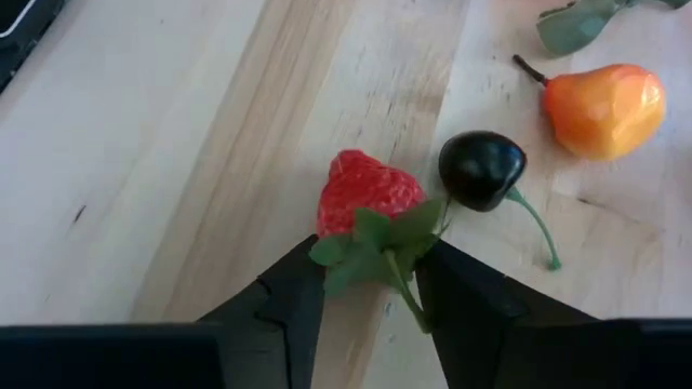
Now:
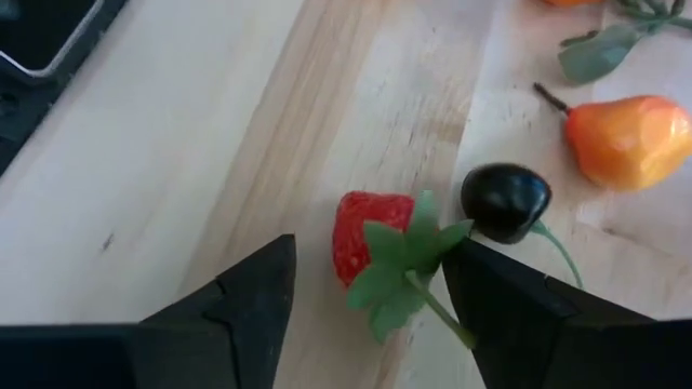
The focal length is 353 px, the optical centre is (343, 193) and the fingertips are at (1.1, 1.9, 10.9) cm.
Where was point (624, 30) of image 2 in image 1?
[602, 1]
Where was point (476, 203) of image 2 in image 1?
[453, 171]
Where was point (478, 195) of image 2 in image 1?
[455, 163]
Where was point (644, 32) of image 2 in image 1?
[622, 4]
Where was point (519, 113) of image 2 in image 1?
[498, 85]
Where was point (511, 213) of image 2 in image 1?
[487, 180]
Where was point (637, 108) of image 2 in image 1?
[610, 78]
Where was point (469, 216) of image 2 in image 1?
[446, 184]
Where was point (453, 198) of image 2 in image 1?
[431, 166]
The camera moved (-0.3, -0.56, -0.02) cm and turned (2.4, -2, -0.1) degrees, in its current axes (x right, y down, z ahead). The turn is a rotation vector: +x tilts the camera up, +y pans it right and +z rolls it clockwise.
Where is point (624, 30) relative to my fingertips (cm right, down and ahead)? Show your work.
Match in image 1: (602, 1)
Lens distortion: small
Without the rotation = (602, 1) rotated by (-2.4, 2, 0.1) degrees = (616, 15)
Disparity in y = 15 - 30 = -15 px
Pixels from centre = 15 - 193 = -178 px
Depth = (focal length * move down - pixels from centre * move ahead) / disparity = (353 * (-0.56) - (-178) * (-0.02)) / (-15) = (-197.68 - 3.56) / (-15) = -201.24 / (-15) = 13.4 cm
Right of the camera ~ 10.8 cm
Down from the camera ~ -6.3 cm
From the fingertips = (right, down, depth) - fingertips = (10.8, -6.3, 13.4) - (1.1, 1.9, 10.9) = (9.7, -8.2, 2.5) cm
Is that point where the fingertips would close? no
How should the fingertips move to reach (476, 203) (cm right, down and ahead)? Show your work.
Match in image 1: (453, 171)
Lens distortion: small
Without the rotation = (453, 171) rotated by (-2.4, 2, 0.1) degrees = (466, 186)
Disparity in y = 186 - 203 = -17 px
Pixels from centre = 186 - 193 = -7 px
Depth = (focal length * move down - pixels from centre * move ahead) / disparity = (353 * (-0.56) - (-7) * (-0.02)) / (-17) = (-197.68 - 0.14) / (-17) = -197.82 / (-17) = 11.6 cm
Right of the camera = (x - centre x) * depth / focal length = (476 - 343) * 11.6 / 353 = 4.4 cm
Down from the camera = (y - centre y) * depth / focal length = (203 - 193) * 11.6 / 353 = 0.3 cm
From the fingertips = (right, down, depth) - fingertips = (4.4, 0.3, 11.6) - (1.1, 1.9, 10.9) = (3.3, -1.6, 0.7) cm
Is that point where the fingertips would close? maybe
